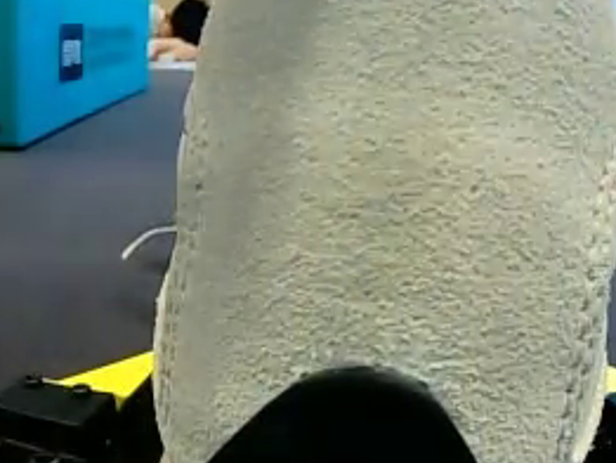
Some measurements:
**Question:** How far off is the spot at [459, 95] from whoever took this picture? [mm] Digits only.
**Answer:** 59

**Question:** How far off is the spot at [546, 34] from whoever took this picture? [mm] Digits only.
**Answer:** 58

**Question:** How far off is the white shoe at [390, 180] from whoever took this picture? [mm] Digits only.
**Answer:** 60

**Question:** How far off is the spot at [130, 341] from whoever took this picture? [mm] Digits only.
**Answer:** 164

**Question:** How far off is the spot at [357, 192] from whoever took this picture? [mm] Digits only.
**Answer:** 61

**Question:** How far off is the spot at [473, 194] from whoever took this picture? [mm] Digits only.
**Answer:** 58

